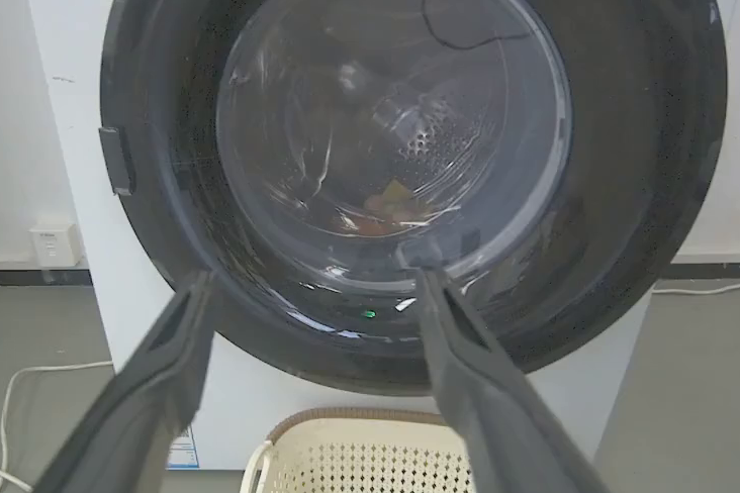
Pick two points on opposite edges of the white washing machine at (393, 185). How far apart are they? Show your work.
True size ≈ 56.3 cm
Edges: (71, 185), (707, 185)
Apparent size = 707 - 71 = 636 px
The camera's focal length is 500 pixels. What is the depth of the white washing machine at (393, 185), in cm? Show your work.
Depth = focal length * true size / apparent size = 500 * 56.3 / 636 = 44.3 cm
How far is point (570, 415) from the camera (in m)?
0.61
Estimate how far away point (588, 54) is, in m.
0.40
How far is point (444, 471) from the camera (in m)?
0.61
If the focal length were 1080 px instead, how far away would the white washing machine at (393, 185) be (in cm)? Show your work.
Depth = focal length * true size / apparent size = 1080 * 56.3 / 636 = 95.6 cm
